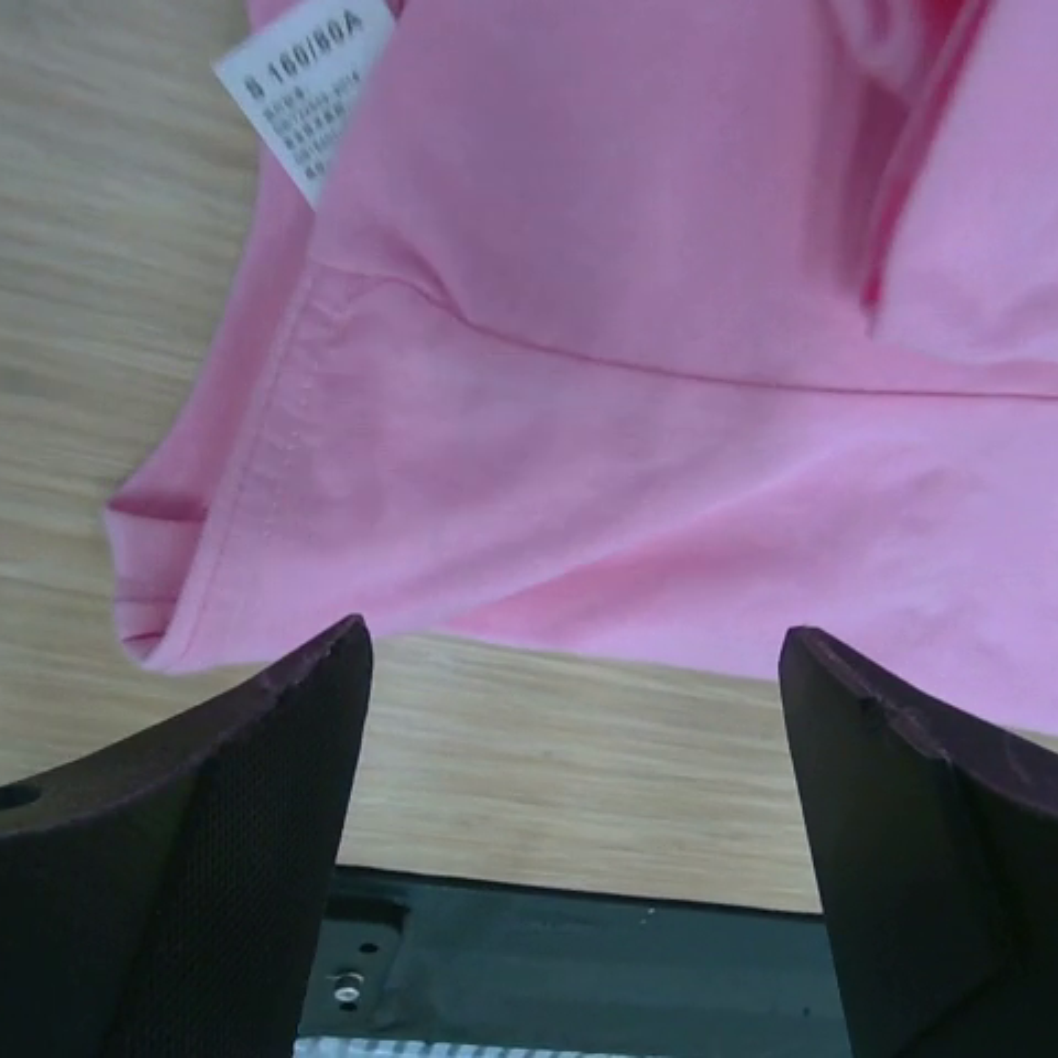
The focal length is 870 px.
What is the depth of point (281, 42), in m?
0.146
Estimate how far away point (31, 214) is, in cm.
15.9
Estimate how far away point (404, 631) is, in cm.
22.6
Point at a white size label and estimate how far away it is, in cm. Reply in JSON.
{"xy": [305, 91], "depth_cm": 15.0}
